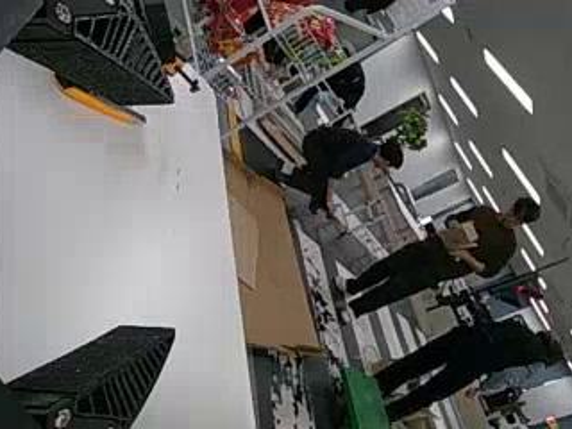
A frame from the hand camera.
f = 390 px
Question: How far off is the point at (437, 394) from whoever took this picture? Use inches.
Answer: 116.5 inches.

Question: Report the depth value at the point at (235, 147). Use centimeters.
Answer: 293.5 centimeters.

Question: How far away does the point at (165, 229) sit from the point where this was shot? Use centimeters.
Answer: 59.6 centimeters.

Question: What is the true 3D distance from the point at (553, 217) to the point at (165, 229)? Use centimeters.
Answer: 685.1 centimeters.

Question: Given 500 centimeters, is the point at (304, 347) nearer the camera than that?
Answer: Yes.

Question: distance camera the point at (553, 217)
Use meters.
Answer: 5.822 meters.

